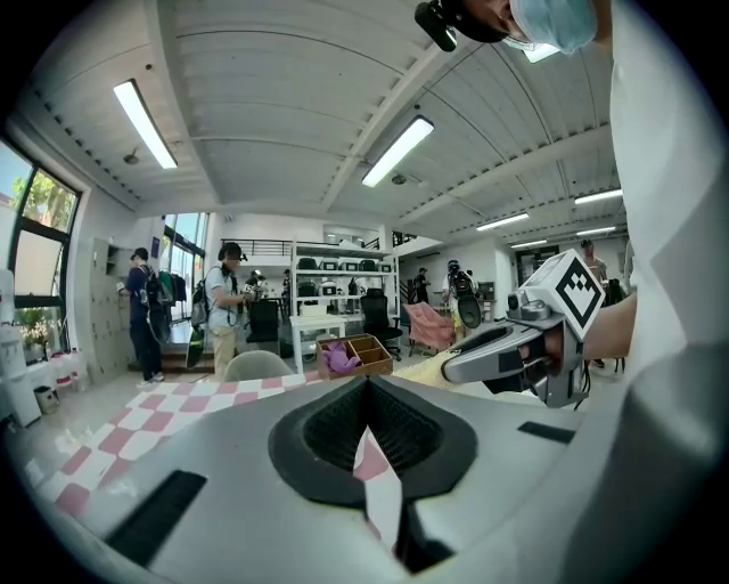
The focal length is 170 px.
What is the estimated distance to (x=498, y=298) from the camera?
4.626 meters

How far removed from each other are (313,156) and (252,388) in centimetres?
264.7

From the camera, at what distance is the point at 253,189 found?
2.439 meters

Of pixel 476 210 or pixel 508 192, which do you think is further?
pixel 476 210

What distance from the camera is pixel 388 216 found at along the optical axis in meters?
3.929

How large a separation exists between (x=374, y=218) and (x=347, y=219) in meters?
0.652

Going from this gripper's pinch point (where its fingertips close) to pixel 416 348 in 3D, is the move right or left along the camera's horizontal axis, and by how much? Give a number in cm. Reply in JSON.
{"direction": "right", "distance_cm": 96.0}

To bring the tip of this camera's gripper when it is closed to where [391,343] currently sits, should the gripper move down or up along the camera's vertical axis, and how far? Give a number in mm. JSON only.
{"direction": "down", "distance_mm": 957}

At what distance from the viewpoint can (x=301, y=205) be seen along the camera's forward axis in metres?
3.012

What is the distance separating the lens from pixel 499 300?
183.99 inches

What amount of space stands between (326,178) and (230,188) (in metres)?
1.696

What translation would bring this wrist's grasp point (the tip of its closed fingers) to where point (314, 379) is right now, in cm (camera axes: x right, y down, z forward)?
(-17.0, 22.6, 39.2)

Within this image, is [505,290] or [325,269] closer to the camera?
[325,269]

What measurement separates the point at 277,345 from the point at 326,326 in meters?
1.406

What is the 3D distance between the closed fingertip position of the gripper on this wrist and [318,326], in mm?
1785

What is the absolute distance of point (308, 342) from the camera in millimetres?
2833

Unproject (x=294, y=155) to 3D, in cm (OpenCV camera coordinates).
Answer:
(-95.8, -183.2, 186.1)

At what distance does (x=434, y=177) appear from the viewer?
2.419 m

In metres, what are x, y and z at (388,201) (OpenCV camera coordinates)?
(0.475, -1.849, 3.261)

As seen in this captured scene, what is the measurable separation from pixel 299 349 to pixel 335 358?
1491mm

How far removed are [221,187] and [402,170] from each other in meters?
2.998

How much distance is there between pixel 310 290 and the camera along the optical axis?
8.848ft

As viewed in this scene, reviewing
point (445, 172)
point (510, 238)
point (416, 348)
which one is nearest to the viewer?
point (445, 172)

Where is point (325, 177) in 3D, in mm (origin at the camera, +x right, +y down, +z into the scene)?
(-649, -1837, 2426)

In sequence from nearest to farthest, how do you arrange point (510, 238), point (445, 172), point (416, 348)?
point (445, 172), point (416, 348), point (510, 238)

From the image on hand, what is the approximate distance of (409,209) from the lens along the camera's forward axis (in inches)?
141.95

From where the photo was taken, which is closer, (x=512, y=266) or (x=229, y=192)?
(x=229, y=192)
